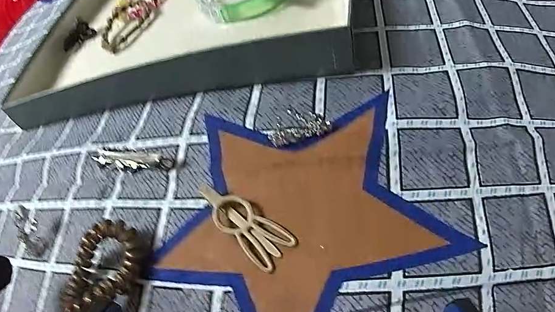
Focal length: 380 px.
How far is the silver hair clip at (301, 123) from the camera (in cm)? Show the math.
True span: about 3.0 cm
Endpoints: (270, 132), (324, 118)
Span in pixels = sqrt((324 - 270)^2 + (132 - 118)^2) = 56 px
Depth = focal length * true span / span in pixels = 380 * 3.0 / 56 = 20.4 cm
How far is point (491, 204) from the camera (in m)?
0.153
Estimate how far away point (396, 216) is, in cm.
16.3
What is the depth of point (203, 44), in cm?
25.8
